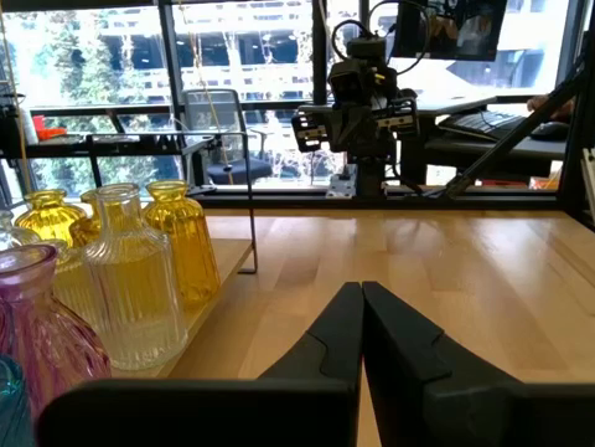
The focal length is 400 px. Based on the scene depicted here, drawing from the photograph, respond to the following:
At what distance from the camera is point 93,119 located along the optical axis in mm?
2580

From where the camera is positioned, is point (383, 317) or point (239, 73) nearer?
point (383, 317)

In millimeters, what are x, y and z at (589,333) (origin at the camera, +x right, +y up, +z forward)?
(277, -104, 361)

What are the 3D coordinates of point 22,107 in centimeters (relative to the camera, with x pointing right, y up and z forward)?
(-131.7, 55.8, 200.2)

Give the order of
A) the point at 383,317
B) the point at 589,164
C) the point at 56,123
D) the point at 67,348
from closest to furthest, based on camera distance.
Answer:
the point at 383,317 < the point at 67,348 < the point at 589,164 < the point at 56,123

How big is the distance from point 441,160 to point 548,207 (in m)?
0.263

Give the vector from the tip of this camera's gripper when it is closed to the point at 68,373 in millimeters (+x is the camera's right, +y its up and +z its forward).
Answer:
(-140, -61, 114)

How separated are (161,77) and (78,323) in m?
2.821

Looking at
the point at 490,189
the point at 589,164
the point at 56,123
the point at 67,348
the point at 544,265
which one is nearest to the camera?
the point at 67,348

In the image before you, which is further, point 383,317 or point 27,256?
point 27,256

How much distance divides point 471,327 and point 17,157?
2267 millimetres

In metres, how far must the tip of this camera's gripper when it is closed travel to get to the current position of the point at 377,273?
0.397

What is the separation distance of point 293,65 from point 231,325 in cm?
255.9

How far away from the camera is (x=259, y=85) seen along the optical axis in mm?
2736

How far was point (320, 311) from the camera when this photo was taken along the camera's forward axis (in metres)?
0.424

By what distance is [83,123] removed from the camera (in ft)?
8.455

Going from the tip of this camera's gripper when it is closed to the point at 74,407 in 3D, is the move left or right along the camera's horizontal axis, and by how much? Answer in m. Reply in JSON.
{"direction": "left", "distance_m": 0.036}

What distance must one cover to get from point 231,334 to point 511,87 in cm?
301.0

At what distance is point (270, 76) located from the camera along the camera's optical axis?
8.916ft

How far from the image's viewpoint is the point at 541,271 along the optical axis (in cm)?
47.5

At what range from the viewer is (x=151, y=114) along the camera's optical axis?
2.793 metres

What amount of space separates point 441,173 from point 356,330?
90.9 cm

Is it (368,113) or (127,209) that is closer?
(127,209)

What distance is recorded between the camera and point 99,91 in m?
2.773

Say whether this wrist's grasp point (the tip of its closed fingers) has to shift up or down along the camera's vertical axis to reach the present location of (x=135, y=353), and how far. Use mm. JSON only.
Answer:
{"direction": "down", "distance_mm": 70}

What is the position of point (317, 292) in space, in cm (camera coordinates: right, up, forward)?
(2.4, -7.9, 46.0)

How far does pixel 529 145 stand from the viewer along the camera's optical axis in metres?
0.798
